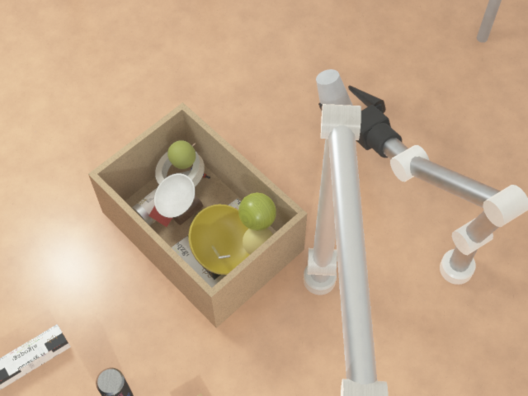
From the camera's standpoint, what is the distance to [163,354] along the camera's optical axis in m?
1.691

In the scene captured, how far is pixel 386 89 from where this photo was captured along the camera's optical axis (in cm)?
201.3

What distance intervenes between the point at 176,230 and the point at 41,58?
0.604 m

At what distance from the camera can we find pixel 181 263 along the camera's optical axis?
5.260 ft

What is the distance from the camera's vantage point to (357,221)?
116.7 centimetres

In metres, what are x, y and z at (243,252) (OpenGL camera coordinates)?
(-0.043, -0.116, -1.766)

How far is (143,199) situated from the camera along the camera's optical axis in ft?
5.941

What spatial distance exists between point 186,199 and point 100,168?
0.617 ft

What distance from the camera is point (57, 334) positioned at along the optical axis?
1671 mm

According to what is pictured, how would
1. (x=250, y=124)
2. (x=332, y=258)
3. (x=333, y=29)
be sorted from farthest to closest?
(x=333, y=29)
(x=250, y=124)
(x=332, y=258)

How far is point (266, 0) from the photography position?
2.154 meters

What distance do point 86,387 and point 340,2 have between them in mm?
1158

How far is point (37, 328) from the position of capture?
5.640ft

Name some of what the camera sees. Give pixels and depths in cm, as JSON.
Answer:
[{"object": "cup", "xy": [332, 88], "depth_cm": 185.2}]

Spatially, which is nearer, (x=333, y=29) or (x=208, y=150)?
(x=208, y=150)

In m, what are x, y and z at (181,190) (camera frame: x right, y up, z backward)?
(-0.173, 0.015, -1.735)

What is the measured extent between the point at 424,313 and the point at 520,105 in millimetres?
601

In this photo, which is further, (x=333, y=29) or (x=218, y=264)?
(x=333, y=29)
